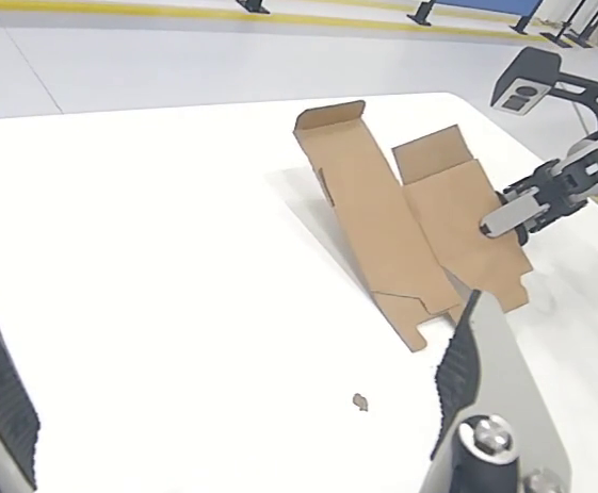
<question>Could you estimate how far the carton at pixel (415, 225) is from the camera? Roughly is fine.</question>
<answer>48 cm</answer>
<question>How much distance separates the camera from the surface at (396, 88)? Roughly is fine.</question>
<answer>254 cm</answer>
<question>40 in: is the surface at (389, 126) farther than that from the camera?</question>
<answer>no</answer>
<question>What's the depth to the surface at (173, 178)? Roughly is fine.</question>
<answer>45 cm</answer>
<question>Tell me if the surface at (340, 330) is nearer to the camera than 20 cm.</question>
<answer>no</answer>
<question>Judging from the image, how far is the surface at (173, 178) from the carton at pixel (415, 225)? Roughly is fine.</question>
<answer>22 cm</answer>
